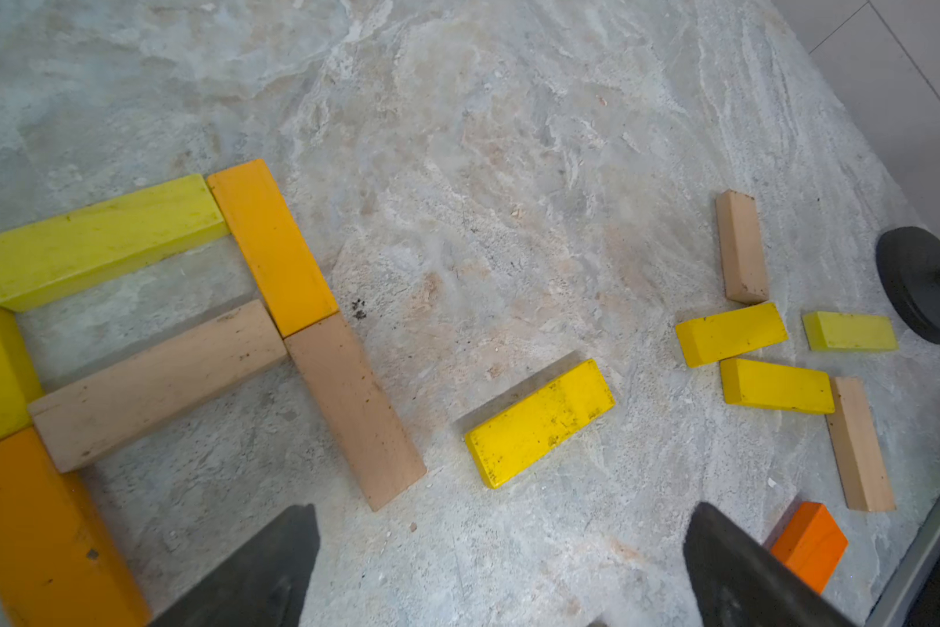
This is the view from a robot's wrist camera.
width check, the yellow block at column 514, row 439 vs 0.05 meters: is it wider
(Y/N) N
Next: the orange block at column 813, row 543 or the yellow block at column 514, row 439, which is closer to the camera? the yellow block
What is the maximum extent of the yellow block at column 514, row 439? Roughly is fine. 0.09 meters
